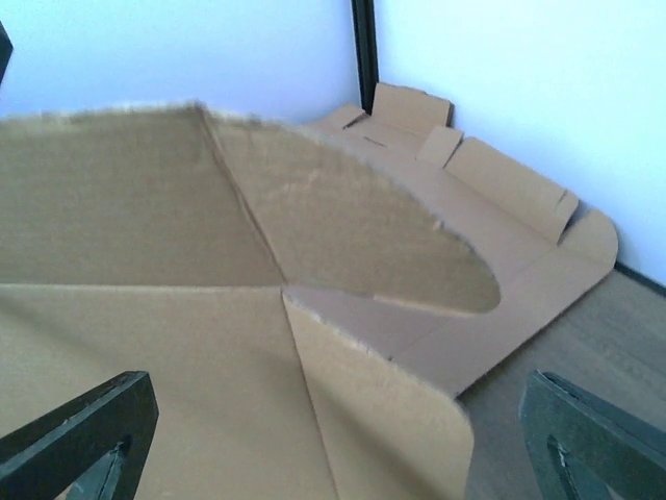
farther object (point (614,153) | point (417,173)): point (417,173)
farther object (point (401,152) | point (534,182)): point (401,152)
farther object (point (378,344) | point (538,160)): point (538,160)
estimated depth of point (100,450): 8.2 cm
